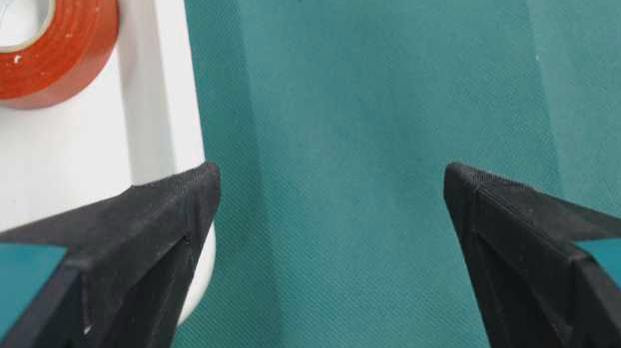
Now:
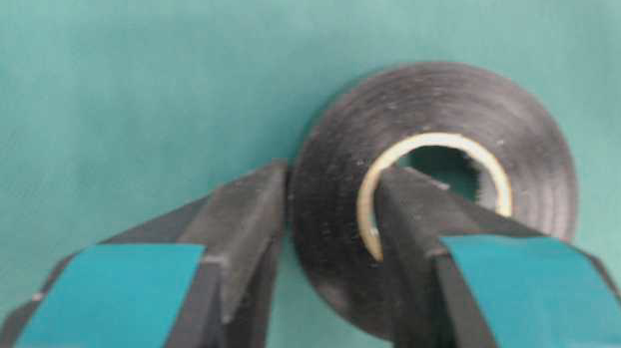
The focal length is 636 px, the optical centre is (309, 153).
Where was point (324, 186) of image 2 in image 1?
out of view
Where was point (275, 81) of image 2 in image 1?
out of view
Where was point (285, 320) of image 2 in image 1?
out of view
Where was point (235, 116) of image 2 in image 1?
out of view
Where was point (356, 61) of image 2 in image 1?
out of view
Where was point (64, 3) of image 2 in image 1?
out of view
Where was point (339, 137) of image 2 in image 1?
out of view
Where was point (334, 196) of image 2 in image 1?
out of view
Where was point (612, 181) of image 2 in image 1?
out of view
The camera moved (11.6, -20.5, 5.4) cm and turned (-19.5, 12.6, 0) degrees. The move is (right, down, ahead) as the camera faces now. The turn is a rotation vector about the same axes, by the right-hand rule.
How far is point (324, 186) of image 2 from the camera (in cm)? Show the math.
In image 1: out of view, so can't triangulate
Depth ≈ 14.0 cm
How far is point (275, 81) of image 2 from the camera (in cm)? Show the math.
In image 1: out of view, so can't triangulate
Depth ≈ 16.5 cm
